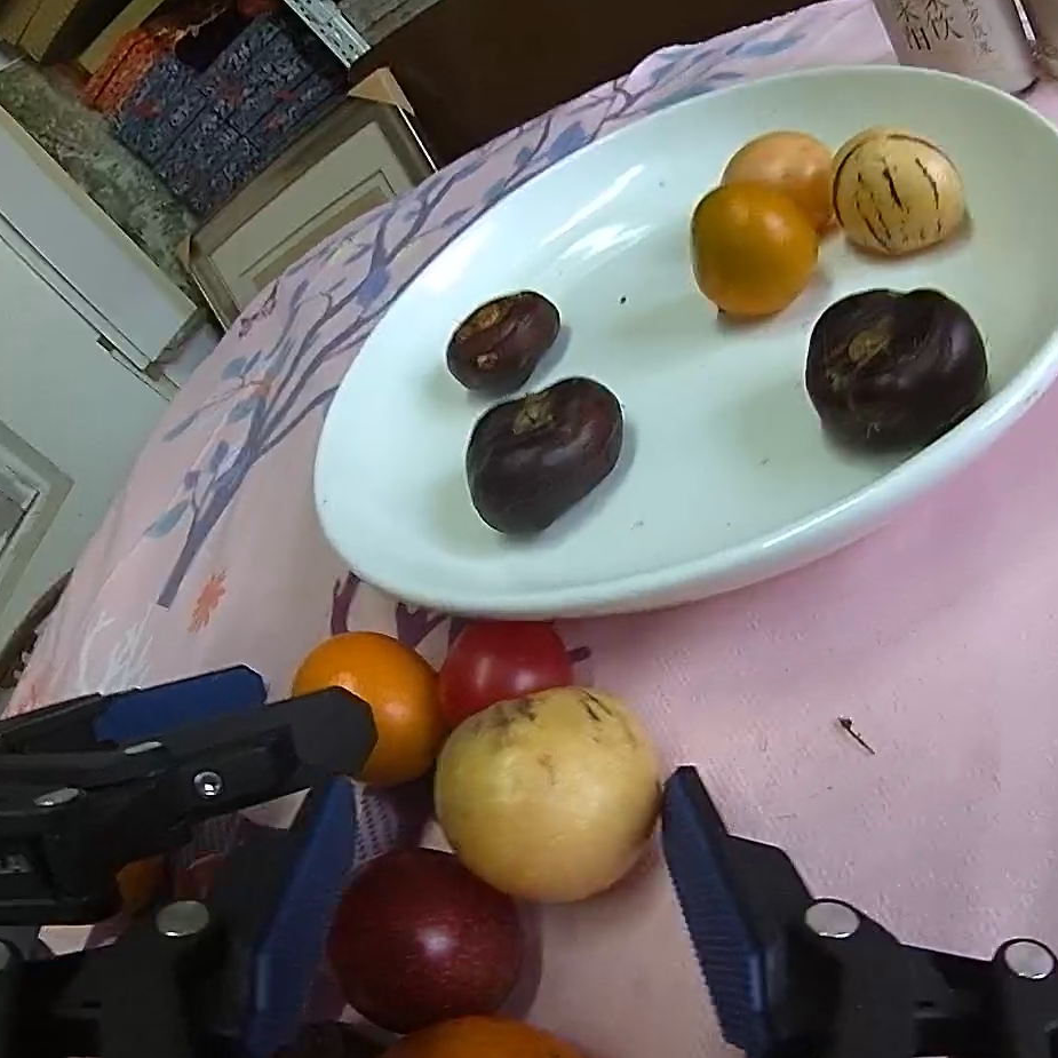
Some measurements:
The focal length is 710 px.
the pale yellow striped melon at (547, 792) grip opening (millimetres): 40
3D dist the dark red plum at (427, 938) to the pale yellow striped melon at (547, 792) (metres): 0.035
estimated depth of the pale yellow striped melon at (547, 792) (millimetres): 109
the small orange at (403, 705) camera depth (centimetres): 15.7
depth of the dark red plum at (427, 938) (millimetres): 112
